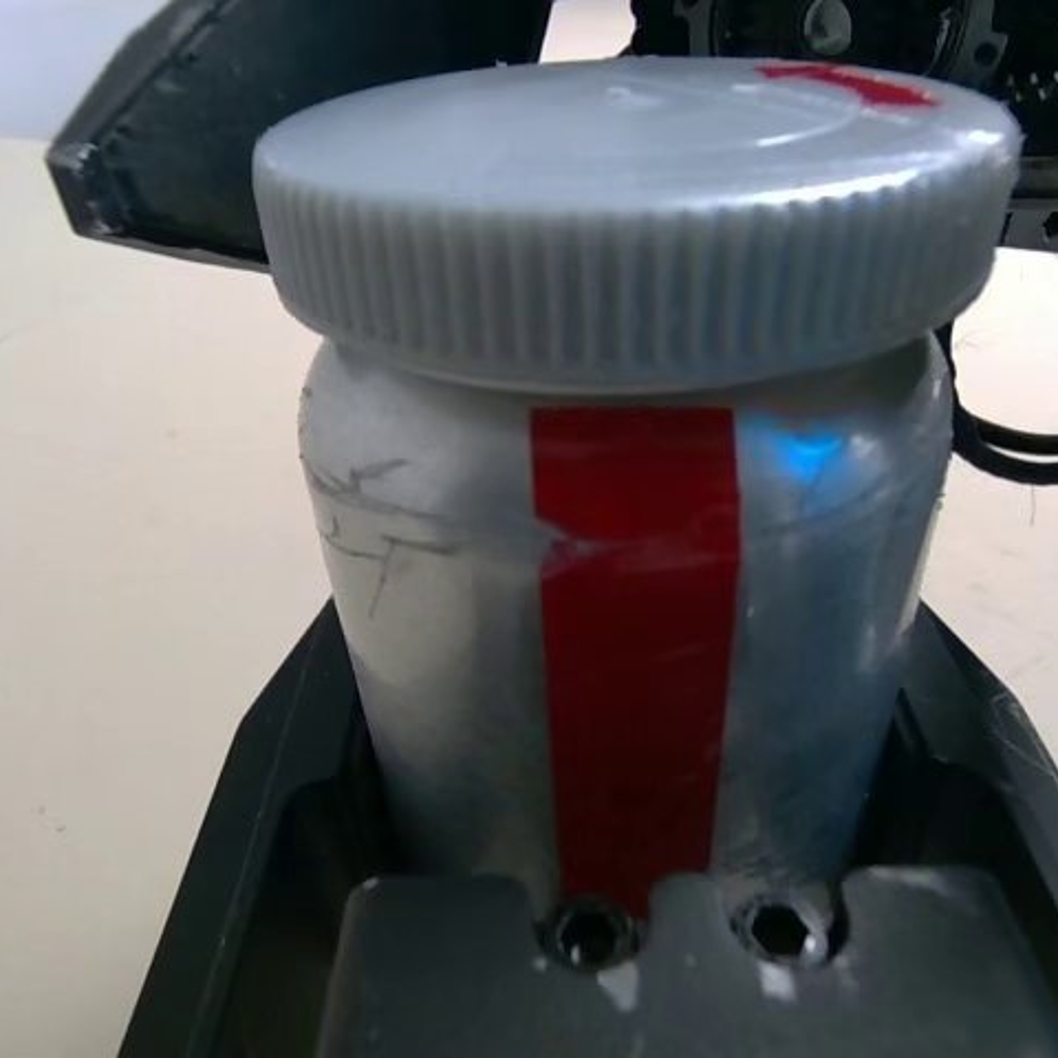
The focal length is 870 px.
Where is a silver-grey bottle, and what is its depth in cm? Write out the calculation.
Pixel: (633, 620)
Endpoints: (311, 487), (940, 487)
Size in pixels = 940 - 311 = 629 px
Actual size ≈ 5.2 cm
Distance = focal length * actual size / size in pixels = 870 * 5.2 / 629 = 7.2 cm
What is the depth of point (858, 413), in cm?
6.5
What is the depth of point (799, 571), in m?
0.07
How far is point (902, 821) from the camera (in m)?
0.08
